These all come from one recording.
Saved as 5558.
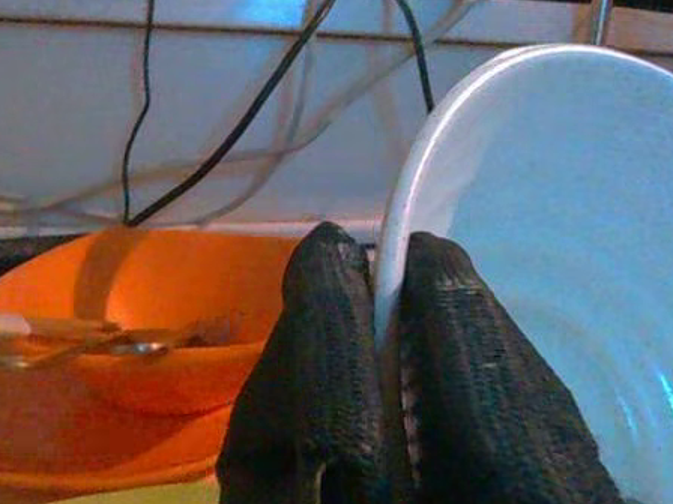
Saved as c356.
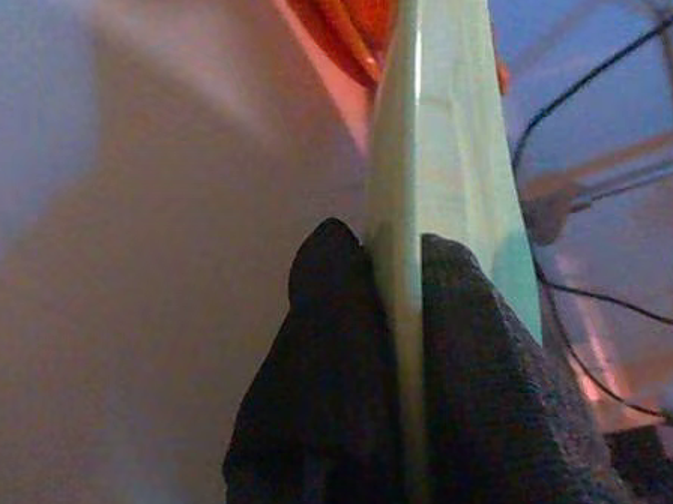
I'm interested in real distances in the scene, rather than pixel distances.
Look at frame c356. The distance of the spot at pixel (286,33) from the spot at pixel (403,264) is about 0.169 meters.
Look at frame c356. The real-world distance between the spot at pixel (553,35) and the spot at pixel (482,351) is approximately 0.517 meters.
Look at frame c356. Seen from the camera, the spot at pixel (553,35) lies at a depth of 0.509 meters.
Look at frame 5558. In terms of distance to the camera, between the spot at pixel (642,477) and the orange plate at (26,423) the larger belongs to the orange plate at (26,423).
